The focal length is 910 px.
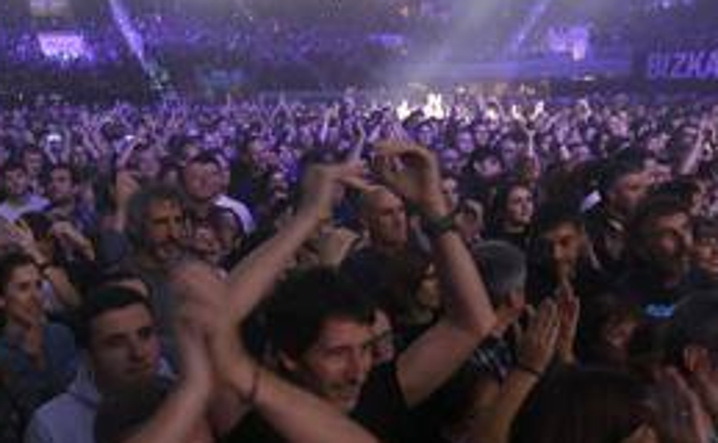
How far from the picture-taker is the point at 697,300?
3.21m

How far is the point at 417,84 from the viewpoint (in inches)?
1496

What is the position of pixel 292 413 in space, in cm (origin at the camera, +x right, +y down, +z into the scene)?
(-15, 43, 199)

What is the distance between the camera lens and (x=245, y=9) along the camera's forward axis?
1775 inches

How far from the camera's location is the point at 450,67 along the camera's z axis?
4002cm

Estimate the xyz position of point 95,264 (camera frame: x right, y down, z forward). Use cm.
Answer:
(-183, 30, 616)

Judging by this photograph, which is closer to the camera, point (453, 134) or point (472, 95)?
point (453, 134)

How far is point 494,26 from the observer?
145 ft

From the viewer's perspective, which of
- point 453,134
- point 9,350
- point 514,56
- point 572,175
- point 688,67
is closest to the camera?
point 9,350

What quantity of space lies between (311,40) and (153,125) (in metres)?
24.7

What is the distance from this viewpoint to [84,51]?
37.5 meters

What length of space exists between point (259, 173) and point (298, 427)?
866 centimetres

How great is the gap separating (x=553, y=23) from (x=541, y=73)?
695 cm

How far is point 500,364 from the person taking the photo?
12.3ft

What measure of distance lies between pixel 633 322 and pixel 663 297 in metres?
1.05

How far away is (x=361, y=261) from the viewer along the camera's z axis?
184 inches

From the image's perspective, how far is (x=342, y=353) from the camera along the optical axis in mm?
2685

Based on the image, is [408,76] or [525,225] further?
[408,76]

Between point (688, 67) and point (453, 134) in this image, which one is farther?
point (688, 67)

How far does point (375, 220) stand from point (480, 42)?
3920 centimetres

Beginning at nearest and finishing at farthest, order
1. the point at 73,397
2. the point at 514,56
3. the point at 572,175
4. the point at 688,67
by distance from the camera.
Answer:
the point at 73,397
the point at 572,175
the point at 688,67
the point at 514,56

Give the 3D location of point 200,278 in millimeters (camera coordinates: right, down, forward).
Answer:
(-358, 128, 2022)

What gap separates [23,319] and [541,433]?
2852 mm
